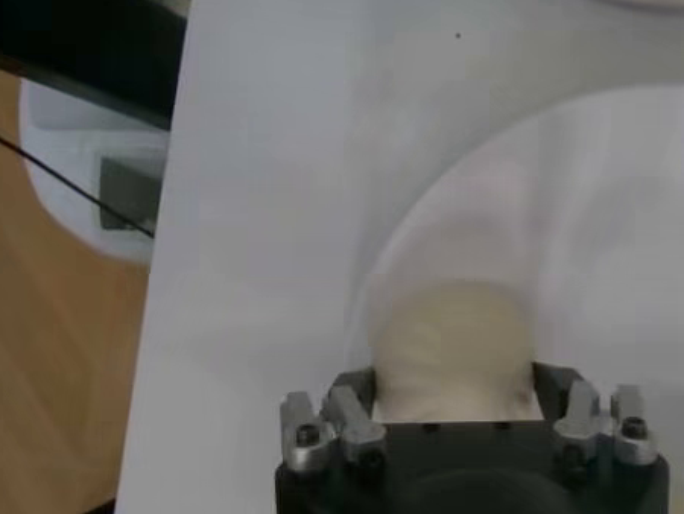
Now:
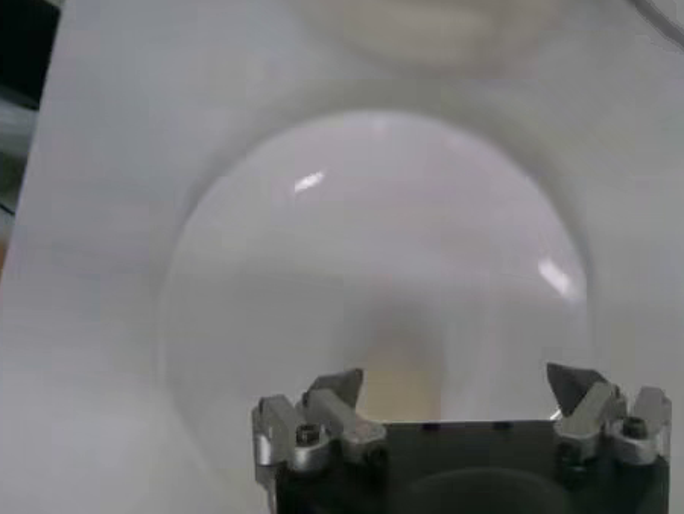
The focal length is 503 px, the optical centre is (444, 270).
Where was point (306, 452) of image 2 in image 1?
on the gripper
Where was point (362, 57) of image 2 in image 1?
[590, 9]
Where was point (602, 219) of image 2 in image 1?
out of view
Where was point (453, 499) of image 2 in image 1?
on the gripper
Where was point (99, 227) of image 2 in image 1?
[248, 286]
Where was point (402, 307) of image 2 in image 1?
[683, 393]
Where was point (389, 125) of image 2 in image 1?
[657, 107]
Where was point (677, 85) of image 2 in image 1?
out of view
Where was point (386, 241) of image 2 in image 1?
[653, 289]
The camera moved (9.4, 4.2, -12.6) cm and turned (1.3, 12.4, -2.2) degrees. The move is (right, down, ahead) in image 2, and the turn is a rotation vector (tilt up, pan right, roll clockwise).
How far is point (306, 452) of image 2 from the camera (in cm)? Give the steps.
Match in image 1: it moves with the camera, so can't triangulate
Depth ~ 14.8 cm
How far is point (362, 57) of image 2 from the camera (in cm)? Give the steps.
Match in image 1: (590, 9)
Lens distortion: small
Without the rotation = (590, 9) rotated by (-1.3, -12.4, 2.2) degrees = (485, 37)
Disparity in x = 485 - 362 = 123 px
Pixels from centre = 485 - 444 = 41 px
Depth = (focal length * move right - pixels from centre * move ahead) / disparity = (503 * 9.4 - 41 * (-12.6)) / 123 = (4728.2 - (-516.6)) / 123 = 5244.8 / 123 = 42.6 cm
